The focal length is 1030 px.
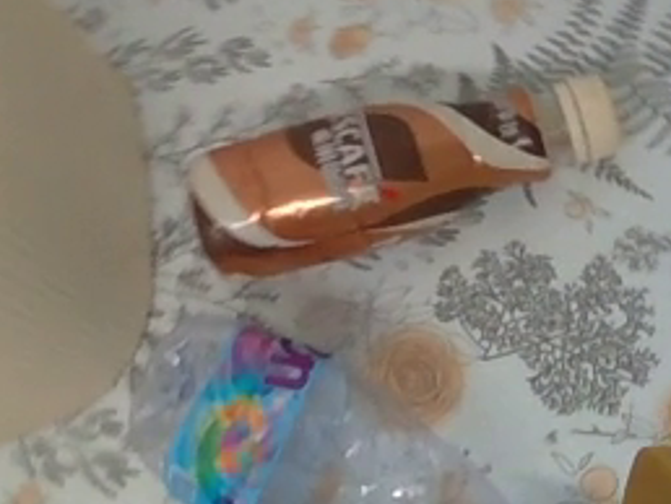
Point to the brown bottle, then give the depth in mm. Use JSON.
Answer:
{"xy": [378, 177], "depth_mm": 383}

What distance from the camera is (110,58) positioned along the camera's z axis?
52.9 centimetres

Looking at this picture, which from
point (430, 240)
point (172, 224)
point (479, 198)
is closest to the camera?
point (479, 198)

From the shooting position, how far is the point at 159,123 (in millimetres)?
503

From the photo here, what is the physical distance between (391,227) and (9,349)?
15.6cm

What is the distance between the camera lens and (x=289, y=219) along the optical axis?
15.23 inches

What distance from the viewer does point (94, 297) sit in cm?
42.4

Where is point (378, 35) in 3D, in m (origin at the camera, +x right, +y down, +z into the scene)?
(0.020, -0.101, 0.470)

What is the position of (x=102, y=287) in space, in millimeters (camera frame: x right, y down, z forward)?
(-98, 14, 427)

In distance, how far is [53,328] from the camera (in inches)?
16.11

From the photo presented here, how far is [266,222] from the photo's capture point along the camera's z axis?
0.388 m

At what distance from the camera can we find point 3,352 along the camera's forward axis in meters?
0.396

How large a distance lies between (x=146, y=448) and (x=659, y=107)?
25.1 centimetres

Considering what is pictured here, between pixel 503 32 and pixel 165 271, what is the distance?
0.608 feet

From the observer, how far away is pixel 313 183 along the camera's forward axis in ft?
1.265

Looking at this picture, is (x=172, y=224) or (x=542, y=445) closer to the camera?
(x=542, y=445)

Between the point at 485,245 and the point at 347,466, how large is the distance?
4.04 inches

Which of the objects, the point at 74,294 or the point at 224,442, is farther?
the point at 74,294
